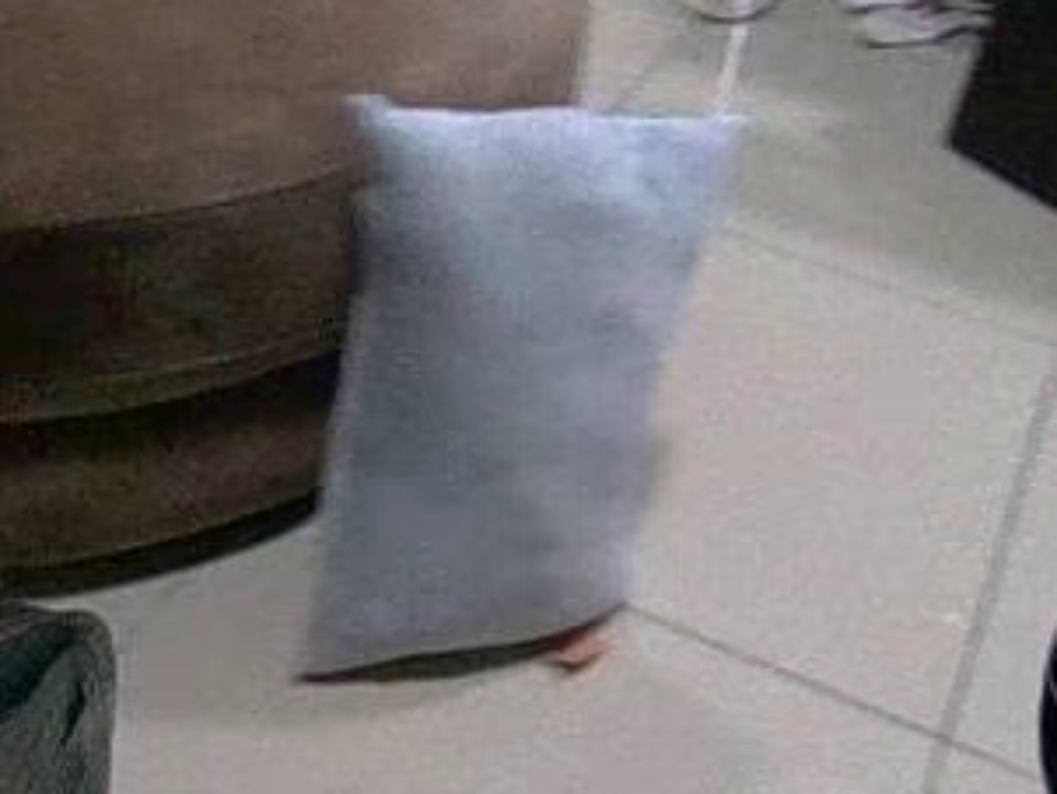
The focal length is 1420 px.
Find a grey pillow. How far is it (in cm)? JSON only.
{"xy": [526, 236], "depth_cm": 86.7}
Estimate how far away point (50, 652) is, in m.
0.088
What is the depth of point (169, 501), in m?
1.012
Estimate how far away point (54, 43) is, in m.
0.850
